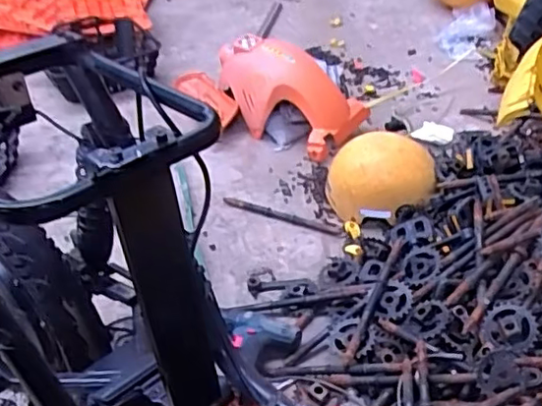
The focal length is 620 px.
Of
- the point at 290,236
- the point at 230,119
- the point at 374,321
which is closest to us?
the point at 374,321

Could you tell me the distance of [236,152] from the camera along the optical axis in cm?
161.1

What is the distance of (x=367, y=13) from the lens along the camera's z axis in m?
2.40

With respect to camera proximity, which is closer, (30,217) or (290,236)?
(30,217)

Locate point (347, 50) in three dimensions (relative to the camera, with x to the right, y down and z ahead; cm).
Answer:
(25.9, -49.0, 208.1)

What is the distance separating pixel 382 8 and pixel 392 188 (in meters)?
1.36

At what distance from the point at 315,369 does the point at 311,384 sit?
0.03 m

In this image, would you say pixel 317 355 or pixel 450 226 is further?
pixel 450 226

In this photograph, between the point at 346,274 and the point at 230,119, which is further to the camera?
the point at 230,119

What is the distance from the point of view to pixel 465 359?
3.160 feet

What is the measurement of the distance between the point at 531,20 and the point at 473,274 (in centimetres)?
89.4

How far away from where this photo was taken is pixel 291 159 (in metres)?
1.55

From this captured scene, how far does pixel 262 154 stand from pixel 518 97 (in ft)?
2.23

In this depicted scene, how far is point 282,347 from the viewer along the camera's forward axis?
105.3 cm

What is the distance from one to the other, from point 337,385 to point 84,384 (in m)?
0.42

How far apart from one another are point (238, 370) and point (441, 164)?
31.20 inches

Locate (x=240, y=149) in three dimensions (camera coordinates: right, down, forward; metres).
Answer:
(-0.070, -0.130, 1.619)

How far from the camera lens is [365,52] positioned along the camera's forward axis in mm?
2066

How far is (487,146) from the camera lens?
4.453 feet

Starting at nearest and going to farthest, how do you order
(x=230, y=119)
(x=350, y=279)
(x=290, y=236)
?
1. (x=350, y=279)
2. (x=290, y=236)
3. (x=230, y=119)

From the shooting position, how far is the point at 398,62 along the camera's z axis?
2075 millimetres

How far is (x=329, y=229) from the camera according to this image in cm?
132.5

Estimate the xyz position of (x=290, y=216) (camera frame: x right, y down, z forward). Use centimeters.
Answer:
(4.8, 3.3, 136.6)
